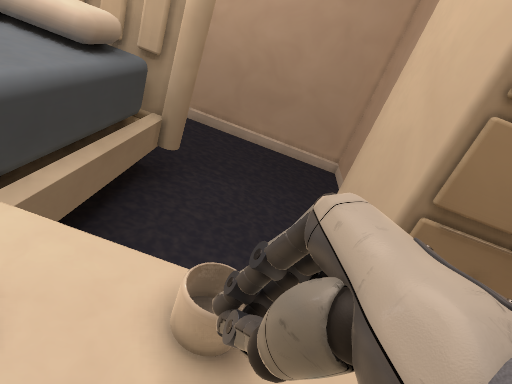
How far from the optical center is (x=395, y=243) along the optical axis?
9.8cm

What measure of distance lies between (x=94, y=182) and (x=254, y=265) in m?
1.33

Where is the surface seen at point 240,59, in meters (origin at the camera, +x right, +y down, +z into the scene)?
(-0.141, -1.208, 2.929)

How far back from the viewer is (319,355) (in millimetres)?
93

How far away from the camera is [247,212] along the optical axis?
200.0 cm

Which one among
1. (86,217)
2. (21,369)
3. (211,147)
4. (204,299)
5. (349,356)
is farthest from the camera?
(211,147)

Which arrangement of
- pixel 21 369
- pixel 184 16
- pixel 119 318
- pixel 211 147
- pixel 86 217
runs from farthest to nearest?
pixel 211 147 → pixel 184 16 → pixel 86 217 → pixel 119 318 → pixel 21 369

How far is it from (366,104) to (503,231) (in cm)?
248.6

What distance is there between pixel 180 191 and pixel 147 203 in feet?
0.85

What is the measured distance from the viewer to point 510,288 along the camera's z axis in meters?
0.75

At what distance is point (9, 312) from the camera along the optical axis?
0.821 ft

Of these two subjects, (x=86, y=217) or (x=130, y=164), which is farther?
(x=130, y=164)

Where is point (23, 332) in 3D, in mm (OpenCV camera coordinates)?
(-175, 105, 241)

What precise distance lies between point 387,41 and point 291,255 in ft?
10.13

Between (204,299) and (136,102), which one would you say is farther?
(136,102)

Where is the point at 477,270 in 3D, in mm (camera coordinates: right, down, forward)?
(509, 180, 738)

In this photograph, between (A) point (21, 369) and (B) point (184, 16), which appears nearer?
(A) point (21, 369)

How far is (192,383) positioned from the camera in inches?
9.89

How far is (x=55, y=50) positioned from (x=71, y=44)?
19.0cm

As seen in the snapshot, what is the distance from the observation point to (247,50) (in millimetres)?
2890

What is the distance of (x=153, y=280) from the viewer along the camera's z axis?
325 millimetres

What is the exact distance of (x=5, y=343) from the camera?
231 mm

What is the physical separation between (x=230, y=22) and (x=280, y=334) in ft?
10.23
